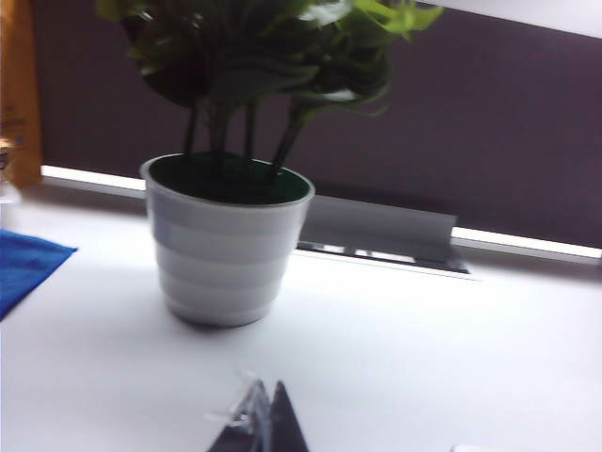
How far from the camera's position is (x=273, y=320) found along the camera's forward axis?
0.434m

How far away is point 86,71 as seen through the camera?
2.093ft

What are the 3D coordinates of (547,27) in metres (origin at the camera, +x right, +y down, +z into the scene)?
(0.346, -0.288, 0.620)

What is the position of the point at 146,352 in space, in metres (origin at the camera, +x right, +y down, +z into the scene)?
(-0.138, 0.106, 0.363)

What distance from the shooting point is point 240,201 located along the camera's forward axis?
1.335 ft

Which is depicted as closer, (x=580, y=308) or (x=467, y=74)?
(x=580, y=308)

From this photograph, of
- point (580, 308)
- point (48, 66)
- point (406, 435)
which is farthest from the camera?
point (48, 66)

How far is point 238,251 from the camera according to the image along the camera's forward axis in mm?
366

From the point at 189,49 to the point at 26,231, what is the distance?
36.6 cm

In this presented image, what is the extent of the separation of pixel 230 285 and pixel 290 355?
8.3cm

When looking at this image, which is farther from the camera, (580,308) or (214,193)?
(580,308)

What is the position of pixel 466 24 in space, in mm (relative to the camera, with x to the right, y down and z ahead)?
(226, -292, 617)

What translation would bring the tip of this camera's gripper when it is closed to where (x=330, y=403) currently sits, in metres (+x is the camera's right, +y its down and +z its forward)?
(0.027, 0.103, 0.248)

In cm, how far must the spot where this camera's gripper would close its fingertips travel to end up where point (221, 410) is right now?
25.1

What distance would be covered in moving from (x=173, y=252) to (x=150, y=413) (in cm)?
13.1

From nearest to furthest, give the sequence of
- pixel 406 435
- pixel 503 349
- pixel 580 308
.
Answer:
pixel 406 435
pixel 503 349
pixel 580 308

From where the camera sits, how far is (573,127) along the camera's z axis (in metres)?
0.672

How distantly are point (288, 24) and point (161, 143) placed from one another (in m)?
0.447

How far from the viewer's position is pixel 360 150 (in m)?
0.684

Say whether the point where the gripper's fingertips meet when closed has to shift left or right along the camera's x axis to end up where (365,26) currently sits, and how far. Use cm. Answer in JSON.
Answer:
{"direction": "right", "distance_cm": 5.0}

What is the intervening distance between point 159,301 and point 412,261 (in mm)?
361

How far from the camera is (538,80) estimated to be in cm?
64.7

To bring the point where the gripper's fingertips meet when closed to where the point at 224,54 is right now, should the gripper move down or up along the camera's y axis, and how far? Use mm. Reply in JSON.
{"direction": "up", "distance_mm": 161}

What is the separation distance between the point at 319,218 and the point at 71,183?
402 millimetres

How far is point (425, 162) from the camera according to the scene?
2.274ft

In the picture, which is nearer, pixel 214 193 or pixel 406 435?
pixel 406 435

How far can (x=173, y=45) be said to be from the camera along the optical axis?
12.02 inches
